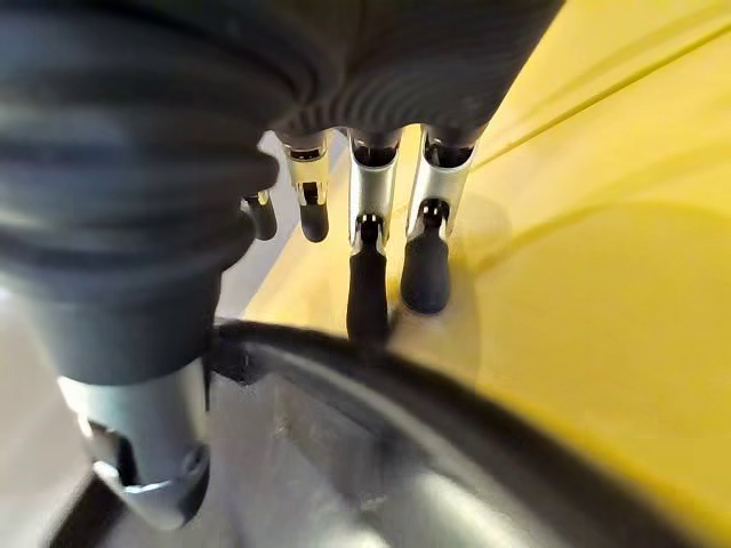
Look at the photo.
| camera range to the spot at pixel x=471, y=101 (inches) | 3.1 |
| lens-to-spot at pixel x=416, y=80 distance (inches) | 2.7 |
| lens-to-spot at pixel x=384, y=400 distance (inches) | 3.3 |
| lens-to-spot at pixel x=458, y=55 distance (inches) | 2.6 |
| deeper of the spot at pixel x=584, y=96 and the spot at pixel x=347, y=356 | spot at pixel x=584, y=96 |
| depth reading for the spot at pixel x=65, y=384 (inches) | 2.6 |
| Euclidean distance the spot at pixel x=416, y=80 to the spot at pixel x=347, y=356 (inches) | 2.5 |
